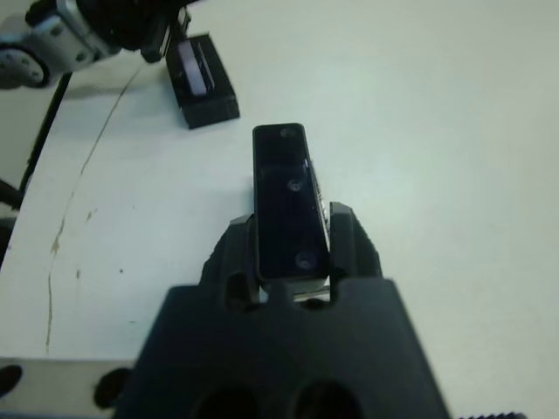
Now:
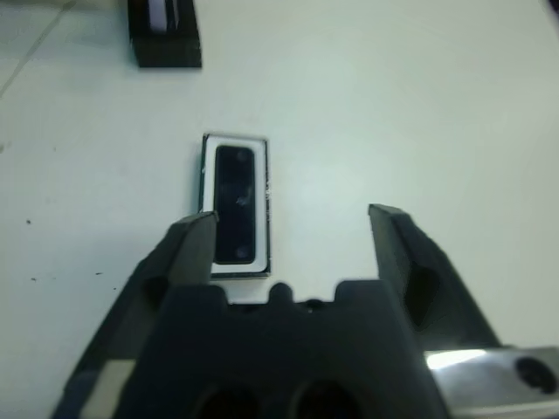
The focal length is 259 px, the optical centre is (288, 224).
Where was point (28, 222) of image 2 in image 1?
[121, 271]
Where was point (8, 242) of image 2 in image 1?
[105, 292]
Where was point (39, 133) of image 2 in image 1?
[119, 198]
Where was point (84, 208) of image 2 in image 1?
[163, 253]
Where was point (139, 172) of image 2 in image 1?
[202, 214]
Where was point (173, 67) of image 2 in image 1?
[216, 121]
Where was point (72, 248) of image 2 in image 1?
[158, 289]
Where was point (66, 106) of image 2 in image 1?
[137, 171]
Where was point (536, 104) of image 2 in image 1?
out of view
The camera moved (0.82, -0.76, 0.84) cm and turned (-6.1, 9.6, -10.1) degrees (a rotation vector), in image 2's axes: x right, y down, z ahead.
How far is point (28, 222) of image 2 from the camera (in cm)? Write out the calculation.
In image 1: (121, 271)
Lens distortion: too large to triangulate
Depth ≈ 17.0 cm
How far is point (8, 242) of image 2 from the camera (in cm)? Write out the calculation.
In image 1: (105, 292)
Lens distortion: too large to triangulate
Depth ≈ 16.4 cm
